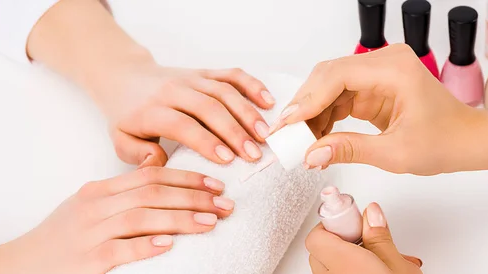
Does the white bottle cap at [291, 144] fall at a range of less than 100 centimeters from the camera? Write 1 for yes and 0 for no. 1
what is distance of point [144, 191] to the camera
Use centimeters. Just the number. 83.5
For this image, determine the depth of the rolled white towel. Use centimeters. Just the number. 79.0
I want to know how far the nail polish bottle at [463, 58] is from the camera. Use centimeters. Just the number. 94.6
